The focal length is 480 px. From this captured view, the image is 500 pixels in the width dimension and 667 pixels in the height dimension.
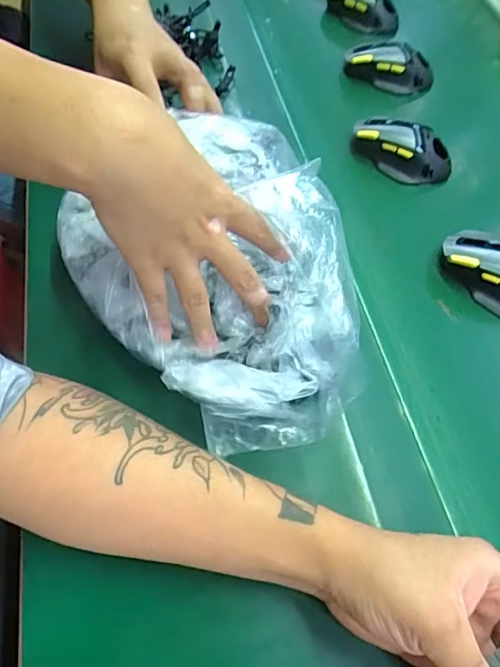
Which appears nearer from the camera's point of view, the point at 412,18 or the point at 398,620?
the point at 398,620

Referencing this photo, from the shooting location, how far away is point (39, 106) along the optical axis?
0.246m

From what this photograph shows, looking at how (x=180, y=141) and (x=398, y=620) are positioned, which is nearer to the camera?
(x=398, y=620)

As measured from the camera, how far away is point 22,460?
28.6cm

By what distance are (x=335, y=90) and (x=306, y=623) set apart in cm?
60.3

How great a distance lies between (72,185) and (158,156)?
2.00 inches

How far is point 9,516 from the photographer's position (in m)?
0.310

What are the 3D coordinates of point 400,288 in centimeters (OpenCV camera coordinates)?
(14.4, -4.3, 45.5)

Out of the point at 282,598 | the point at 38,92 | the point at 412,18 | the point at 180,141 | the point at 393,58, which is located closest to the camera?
the point at 38,92

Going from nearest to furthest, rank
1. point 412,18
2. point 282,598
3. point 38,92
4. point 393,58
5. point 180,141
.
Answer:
point 38,92, point 180,141, point 282,598, point 393,58, point 412,18

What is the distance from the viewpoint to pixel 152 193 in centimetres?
27.6

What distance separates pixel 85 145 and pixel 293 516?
24.2cm

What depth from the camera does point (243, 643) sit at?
0.303 meters

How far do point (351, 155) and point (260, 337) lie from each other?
0.917 ft

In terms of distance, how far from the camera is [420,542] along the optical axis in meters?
0.277

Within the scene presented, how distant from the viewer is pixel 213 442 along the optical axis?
0.346m

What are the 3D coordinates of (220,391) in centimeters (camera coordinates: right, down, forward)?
(-2.1, 4.0, 33.0)

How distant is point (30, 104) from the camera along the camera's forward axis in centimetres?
24.6

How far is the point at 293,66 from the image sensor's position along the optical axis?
625mm

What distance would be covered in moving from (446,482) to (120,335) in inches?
11.11

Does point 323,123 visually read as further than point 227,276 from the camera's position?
Yes

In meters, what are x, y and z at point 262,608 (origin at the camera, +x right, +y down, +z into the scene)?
(0.008, 0.179, 0.310)

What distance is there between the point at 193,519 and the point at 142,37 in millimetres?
410
